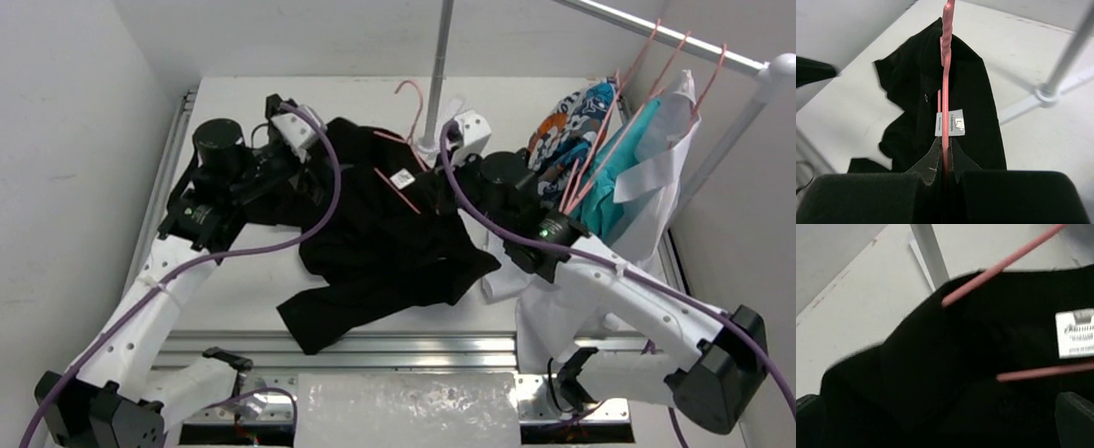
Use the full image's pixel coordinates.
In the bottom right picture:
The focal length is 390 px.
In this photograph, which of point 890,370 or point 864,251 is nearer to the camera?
point 890,370

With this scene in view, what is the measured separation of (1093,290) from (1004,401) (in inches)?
3.89

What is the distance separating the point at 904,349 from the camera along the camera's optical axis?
25.2cm

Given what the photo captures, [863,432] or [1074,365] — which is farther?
[863,432]

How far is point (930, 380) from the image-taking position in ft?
0.860

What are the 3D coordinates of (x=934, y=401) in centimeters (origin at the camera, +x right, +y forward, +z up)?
(-0.7, 26.9, -4.6)

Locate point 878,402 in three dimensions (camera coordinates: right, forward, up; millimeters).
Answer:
(-48, 281, -49)

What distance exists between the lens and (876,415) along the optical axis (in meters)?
0.293

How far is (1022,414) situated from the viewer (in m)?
0.284

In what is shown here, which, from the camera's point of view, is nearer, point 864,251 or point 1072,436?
point 1072,436

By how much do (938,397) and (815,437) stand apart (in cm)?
13.4

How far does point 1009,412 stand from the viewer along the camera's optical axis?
0.929 ft

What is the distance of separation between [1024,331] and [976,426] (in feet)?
0.267

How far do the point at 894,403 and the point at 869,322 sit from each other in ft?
1.185

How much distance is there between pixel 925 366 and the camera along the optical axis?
0.257 m

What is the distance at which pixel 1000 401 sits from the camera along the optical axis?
0.279m

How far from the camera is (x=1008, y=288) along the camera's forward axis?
26.7 centimetres
